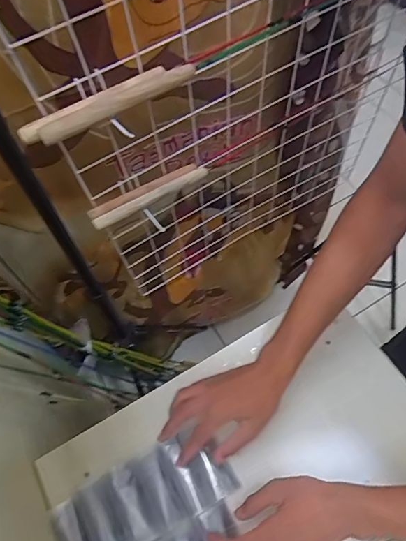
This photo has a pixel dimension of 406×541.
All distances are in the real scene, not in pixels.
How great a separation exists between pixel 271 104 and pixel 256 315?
2.701 feet

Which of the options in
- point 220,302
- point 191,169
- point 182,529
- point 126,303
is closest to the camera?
point 182,529

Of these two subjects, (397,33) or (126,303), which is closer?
(397,33)

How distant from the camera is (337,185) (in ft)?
3.304

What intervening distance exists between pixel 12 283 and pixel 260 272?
0.662 meters

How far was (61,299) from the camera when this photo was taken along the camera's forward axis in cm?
82.7

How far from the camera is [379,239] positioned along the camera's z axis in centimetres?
44.1

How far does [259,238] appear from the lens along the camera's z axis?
103.5 cm

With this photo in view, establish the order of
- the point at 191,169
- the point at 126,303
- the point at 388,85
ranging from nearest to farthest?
the point at 191,169
the point at 388,85
the point at 126,303

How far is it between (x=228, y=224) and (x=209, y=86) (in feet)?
1.124

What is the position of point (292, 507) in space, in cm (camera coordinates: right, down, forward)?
(9.4, 25.0, 42.5)

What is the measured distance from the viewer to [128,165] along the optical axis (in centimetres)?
65.2

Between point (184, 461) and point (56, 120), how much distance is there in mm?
416

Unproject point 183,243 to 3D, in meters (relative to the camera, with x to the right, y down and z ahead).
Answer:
(-0.041, -0.056, 0.837)

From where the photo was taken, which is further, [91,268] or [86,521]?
[91,268]

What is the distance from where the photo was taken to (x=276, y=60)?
55.7 centimetres

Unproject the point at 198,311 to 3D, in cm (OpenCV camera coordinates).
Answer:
(-1.4, 11.5, 112.1)

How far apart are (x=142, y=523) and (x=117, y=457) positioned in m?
0.088

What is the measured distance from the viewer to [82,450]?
54.3cm

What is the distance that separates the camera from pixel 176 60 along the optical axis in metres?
0.551

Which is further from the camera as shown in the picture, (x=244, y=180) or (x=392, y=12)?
(x=244, y=180)

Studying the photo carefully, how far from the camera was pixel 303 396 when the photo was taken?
55.6cm

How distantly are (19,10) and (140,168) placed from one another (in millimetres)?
278
